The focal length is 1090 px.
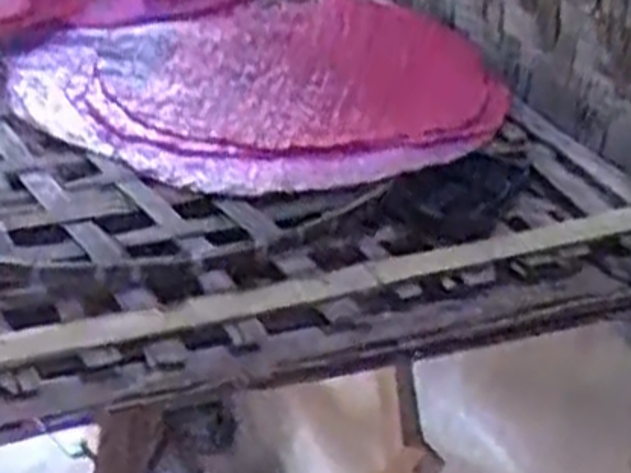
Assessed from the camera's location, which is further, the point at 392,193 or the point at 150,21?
the point at 150,21

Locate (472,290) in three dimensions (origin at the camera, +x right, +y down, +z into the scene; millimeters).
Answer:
(101, 35, 701)

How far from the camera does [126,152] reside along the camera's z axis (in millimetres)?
757

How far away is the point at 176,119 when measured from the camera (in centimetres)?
81.0

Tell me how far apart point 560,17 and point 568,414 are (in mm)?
430

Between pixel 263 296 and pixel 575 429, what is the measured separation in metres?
0.60

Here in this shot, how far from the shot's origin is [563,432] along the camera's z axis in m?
1.16

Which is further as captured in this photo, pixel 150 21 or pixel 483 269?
pixel 150 21

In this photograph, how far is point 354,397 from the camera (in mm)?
1583

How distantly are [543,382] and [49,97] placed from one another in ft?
2.07

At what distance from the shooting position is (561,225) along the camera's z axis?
776mm

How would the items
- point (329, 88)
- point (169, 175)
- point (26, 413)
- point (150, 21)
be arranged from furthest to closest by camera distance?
1. point (150, 21)
2. point (329, 88)
3. point (169, 175)
4. point (26, 413)

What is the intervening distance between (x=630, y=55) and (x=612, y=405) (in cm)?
35.2

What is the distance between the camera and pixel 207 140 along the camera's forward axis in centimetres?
78.7

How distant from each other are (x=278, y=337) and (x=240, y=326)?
2.3cm

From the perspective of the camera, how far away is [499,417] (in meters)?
1.25

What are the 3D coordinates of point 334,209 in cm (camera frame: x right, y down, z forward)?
(1.2, -1.7, 70.7)

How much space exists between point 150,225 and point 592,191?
0.33m

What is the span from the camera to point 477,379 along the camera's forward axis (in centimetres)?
127.8

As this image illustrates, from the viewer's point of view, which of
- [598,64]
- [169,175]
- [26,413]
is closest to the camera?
[26,413]

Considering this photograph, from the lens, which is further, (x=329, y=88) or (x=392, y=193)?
(x=329, y=88)

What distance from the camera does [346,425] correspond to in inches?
63.78

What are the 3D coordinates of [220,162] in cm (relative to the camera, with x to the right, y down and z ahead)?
(-6.5, -5.0, 75.1)
